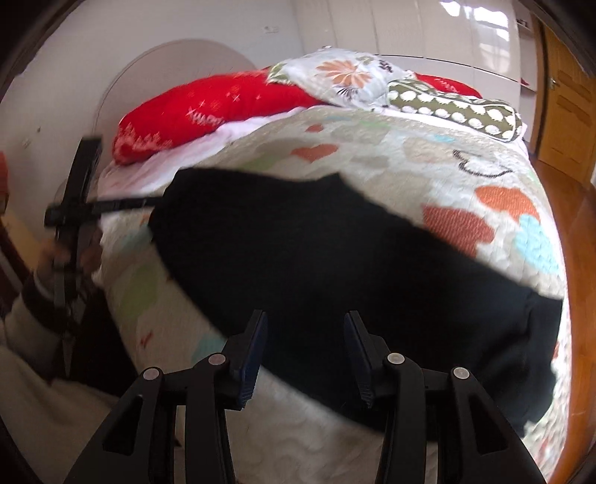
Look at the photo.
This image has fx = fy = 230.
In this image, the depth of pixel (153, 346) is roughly 192 millimetres.
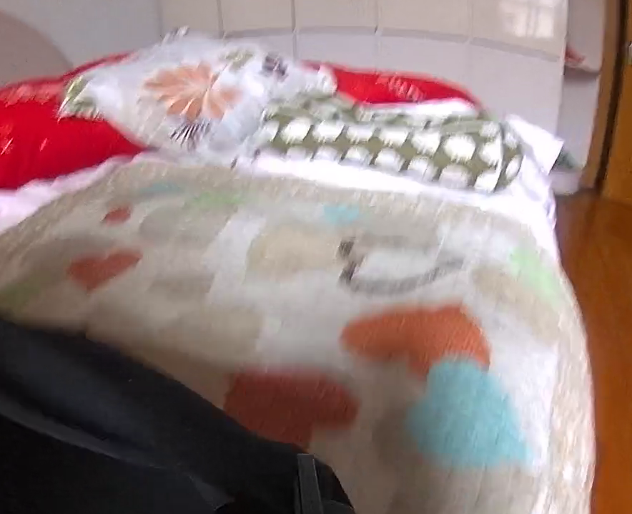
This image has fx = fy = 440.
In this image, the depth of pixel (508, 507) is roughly 217 millimetres.
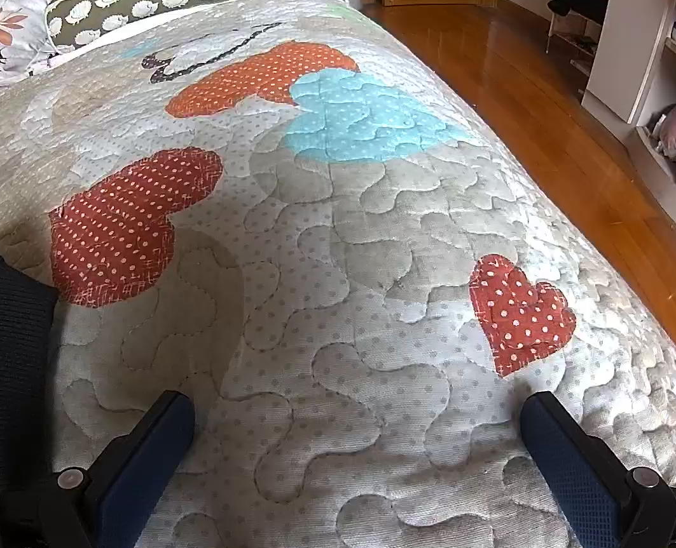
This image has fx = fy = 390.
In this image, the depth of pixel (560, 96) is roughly 1289 millimetres.
